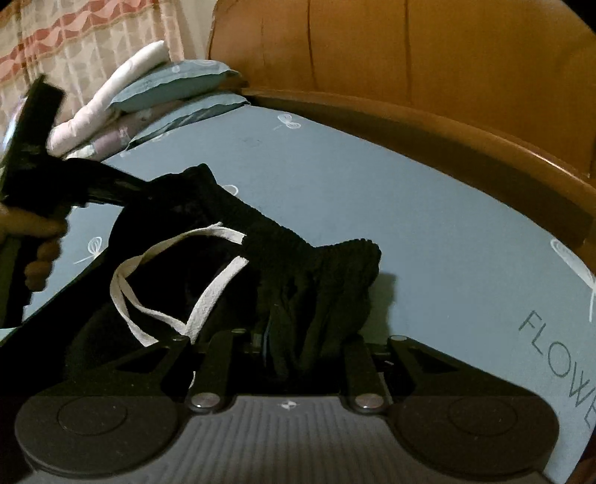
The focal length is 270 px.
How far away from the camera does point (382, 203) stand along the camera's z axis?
288mm

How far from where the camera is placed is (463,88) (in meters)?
0.234

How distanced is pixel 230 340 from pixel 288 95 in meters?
0.656

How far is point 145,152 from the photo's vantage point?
657 millimetres

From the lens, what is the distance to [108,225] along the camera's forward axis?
364 mm

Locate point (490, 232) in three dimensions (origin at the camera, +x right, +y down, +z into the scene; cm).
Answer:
(19.6, -1.9, 21.8)

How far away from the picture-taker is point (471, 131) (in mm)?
235

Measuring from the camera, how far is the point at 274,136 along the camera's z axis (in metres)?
0.515

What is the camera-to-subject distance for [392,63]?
31.1 cm

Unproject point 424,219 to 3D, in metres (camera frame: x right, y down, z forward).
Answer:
(0.137, -0.034, 0.256)

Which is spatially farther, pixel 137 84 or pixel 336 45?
pixel 137 84

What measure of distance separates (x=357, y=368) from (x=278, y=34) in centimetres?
76.1

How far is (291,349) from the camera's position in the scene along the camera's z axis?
0.095m

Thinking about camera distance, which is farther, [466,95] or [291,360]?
[466,95]

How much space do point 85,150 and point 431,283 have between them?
1078 millimetres

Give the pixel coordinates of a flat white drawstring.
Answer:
(215, 294)

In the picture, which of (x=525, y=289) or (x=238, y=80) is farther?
(x=238, y=80)

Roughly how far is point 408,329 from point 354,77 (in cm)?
41.3
